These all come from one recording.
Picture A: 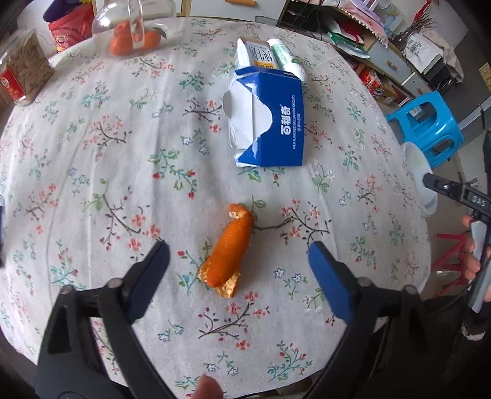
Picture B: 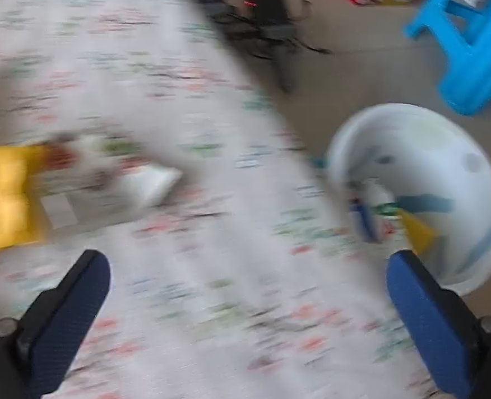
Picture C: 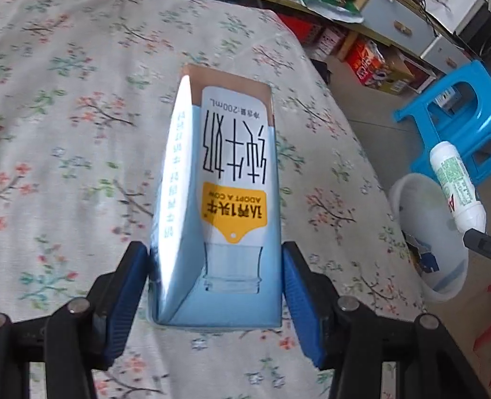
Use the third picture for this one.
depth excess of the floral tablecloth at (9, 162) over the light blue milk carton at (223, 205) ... 1.9 inches
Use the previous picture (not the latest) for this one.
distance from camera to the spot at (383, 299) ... 7.9 inches
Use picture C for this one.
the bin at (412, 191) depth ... 15.9 inches
